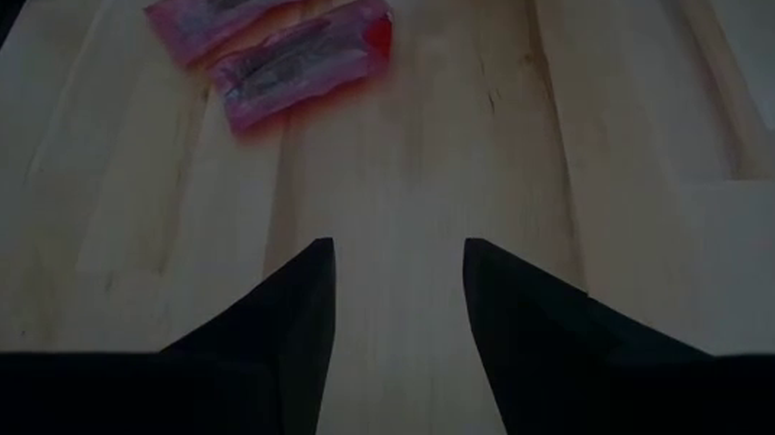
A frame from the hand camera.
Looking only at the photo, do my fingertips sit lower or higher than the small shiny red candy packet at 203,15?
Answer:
Lower
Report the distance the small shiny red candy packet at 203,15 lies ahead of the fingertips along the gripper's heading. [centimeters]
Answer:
Around 20.7 cm
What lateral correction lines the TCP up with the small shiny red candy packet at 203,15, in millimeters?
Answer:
107 mm left
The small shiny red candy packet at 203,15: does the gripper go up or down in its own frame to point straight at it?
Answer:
Up
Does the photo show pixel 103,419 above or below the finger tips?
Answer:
Below
